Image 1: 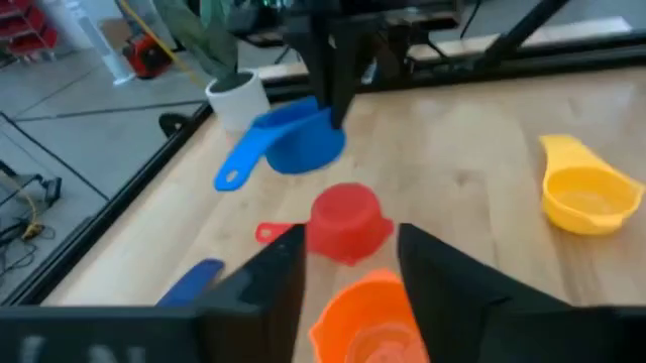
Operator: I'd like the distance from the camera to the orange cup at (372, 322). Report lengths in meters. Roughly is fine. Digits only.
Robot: 0.26
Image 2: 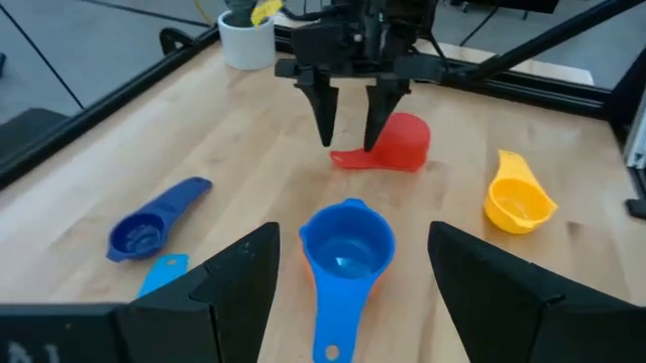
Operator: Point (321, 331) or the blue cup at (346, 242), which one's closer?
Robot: point (321, 331)
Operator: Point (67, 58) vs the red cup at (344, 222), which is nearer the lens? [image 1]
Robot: red cup at (344, 222)
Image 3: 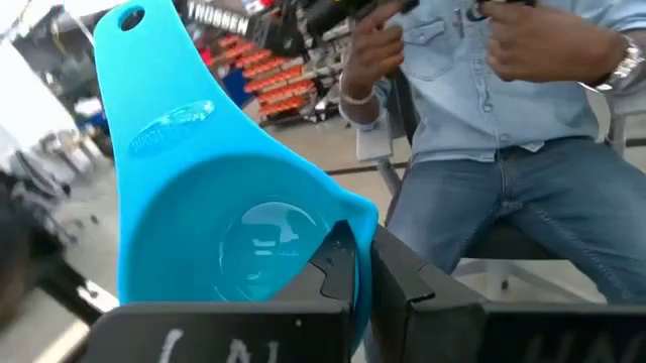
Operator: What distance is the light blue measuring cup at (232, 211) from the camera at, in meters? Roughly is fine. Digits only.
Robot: 0.14
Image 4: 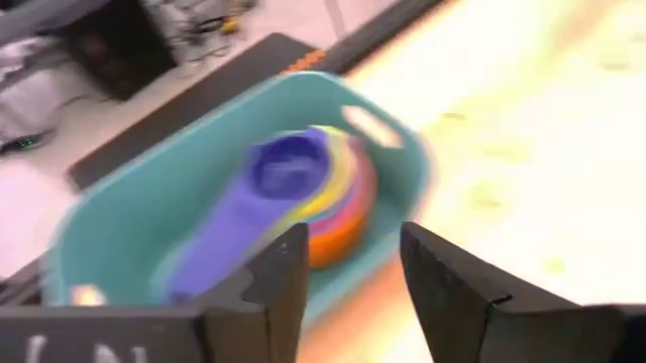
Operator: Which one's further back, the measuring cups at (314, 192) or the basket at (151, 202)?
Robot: basket
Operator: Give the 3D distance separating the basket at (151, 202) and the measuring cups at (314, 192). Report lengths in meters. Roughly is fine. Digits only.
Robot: 0.13
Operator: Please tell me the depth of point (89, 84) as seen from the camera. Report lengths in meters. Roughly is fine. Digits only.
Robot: 2.20
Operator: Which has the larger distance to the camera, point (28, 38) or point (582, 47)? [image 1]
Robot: point (28, 38)
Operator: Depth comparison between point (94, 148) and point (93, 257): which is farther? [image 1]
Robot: point (94, 148)
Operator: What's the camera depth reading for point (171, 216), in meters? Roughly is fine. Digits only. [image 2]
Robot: 0.34
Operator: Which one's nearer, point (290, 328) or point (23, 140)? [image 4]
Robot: point (290, 328)
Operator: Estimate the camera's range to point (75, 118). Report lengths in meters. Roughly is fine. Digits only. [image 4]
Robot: 2.10
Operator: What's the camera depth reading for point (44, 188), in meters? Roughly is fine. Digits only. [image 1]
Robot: 2.41
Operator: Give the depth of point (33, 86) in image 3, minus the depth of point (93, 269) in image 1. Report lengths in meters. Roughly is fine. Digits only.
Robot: 3.16
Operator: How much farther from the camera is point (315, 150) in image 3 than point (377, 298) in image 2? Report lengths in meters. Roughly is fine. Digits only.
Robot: 2.51
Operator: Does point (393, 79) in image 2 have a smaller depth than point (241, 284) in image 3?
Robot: No.
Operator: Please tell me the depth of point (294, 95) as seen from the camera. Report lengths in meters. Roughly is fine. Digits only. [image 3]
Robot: 3.57
